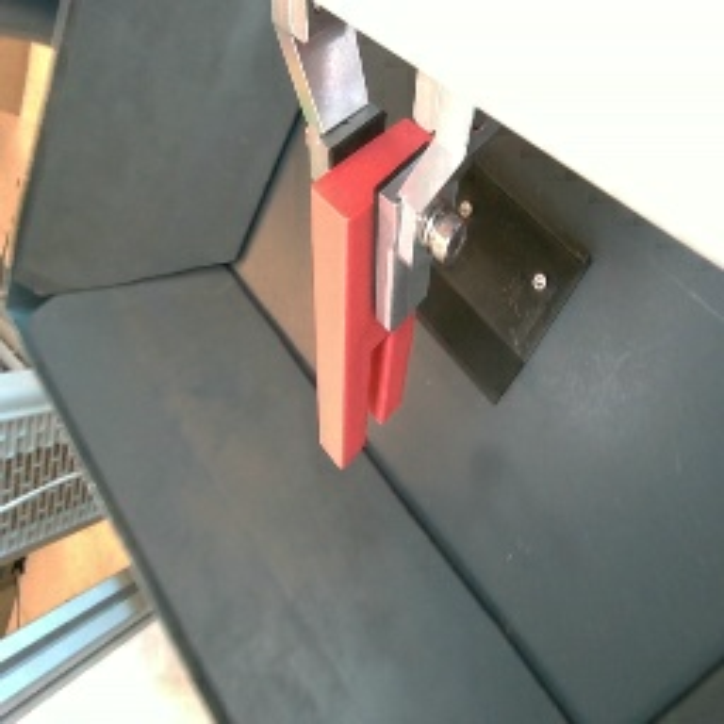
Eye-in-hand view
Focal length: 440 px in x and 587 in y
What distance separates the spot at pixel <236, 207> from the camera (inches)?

Around 18.8 in.

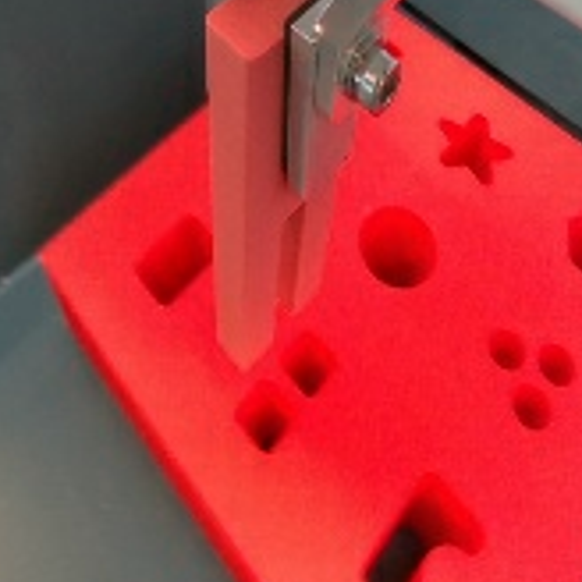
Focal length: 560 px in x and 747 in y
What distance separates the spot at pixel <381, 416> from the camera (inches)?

Around 8.8 in.

